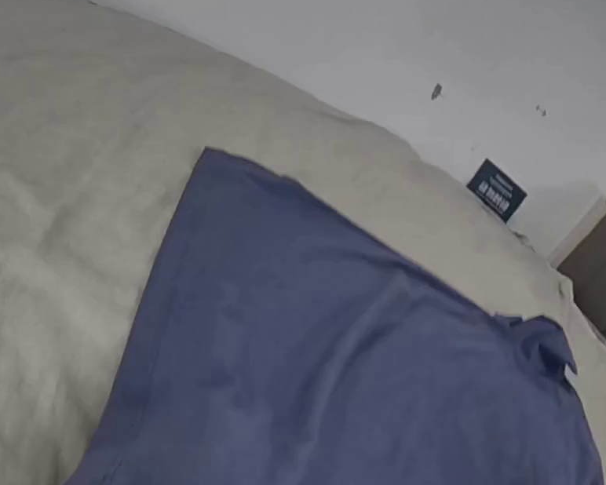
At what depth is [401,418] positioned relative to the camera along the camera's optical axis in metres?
0.349

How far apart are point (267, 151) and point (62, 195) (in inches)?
12.51

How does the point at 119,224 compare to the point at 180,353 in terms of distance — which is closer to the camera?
the point at 180,353

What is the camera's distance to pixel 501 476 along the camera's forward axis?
38.4cm

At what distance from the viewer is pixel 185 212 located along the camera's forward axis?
37.7cm

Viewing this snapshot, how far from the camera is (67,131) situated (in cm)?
38.7

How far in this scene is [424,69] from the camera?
1.136m

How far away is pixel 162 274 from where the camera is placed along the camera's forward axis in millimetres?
305

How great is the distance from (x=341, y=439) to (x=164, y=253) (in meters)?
0.186

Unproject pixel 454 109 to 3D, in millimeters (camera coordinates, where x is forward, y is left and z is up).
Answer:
(1183, -426, 365)

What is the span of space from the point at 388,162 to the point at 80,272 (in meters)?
0.742

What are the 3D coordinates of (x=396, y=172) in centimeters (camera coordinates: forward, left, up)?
(88.3, -18.7, 13.9)

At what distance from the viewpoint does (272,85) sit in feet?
3.047

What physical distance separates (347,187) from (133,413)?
19.26 inches

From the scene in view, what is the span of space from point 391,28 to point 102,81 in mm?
817

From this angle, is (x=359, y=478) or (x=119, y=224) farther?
(x=119, y=224)

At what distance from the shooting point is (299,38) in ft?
3.617

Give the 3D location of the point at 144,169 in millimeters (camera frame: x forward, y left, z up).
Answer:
(399, 141, 72)

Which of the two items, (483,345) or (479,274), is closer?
(483,345)

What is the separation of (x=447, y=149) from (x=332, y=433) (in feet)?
3.608

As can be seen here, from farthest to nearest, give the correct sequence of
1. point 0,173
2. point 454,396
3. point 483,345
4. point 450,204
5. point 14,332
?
1. point 450,204
2. point 483,345
3. point 454,396
4. point 0,173
5. point 14,332

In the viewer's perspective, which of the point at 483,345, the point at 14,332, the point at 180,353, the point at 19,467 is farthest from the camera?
the point at 483,345

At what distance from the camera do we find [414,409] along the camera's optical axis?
14.53 inches
